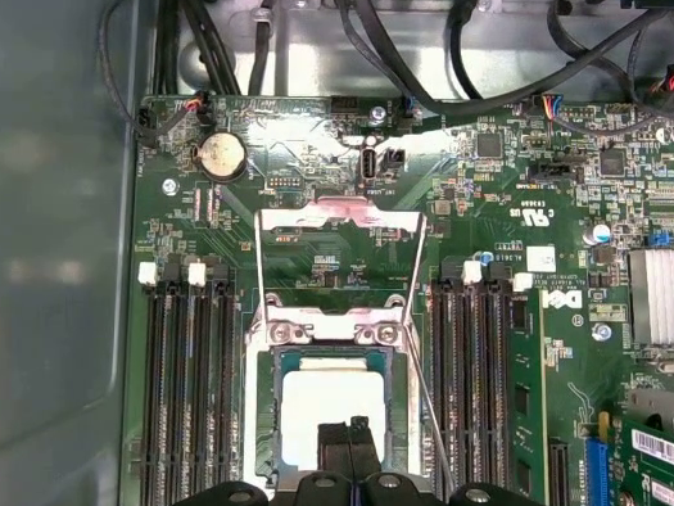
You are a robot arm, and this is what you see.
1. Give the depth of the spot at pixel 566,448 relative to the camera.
It's roughly 21.8 centimetres from the lens.
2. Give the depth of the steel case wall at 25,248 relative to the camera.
It's roughly 14.3 centimetres from the lens.
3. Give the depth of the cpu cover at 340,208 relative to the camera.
It's roughly 23.0 centimetres from the lens.
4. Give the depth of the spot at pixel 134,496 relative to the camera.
It's roughly 21.3 centimetres from the lens.
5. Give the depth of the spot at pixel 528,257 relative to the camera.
It's roughly 23.4 centimetres from the lens.
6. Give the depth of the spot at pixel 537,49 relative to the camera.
It's roughly 25.8 centimetres from the lens.
